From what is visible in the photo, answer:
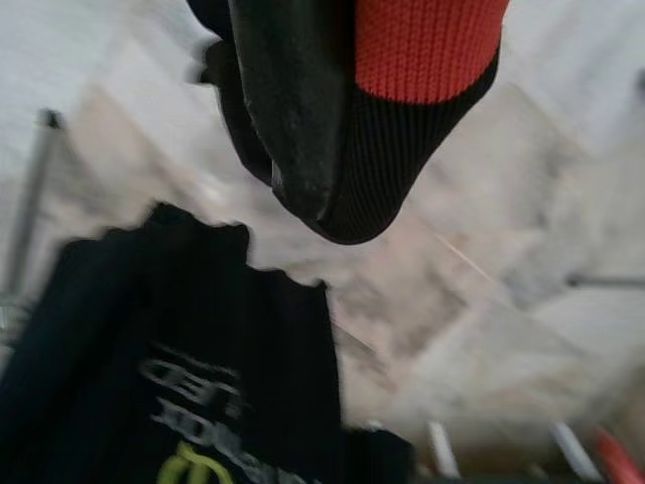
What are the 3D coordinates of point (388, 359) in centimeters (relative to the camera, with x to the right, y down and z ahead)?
(17.2, 29.9, 106.2)

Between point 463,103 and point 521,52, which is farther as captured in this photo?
point 521,52

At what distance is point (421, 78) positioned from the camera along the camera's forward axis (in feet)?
0.22

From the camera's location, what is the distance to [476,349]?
1054 millimetres

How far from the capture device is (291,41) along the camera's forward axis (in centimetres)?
7.2

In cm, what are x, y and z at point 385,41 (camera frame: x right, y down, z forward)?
(1.0, -3.2, 6.3)

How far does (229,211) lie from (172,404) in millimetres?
530

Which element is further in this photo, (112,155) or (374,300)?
(374,300)

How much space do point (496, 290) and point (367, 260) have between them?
32.9 centimetres

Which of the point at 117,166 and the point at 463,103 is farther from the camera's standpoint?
the point at 117,166

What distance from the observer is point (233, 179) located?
0.78m

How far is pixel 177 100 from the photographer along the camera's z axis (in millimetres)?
702

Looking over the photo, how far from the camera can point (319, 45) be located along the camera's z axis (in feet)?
0.23

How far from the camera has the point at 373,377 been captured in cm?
109.9

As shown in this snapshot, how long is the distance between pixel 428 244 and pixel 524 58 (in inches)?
15.42

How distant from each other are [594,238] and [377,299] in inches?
19.79

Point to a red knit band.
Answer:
[423, 49]

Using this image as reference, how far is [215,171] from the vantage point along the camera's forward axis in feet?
2.54
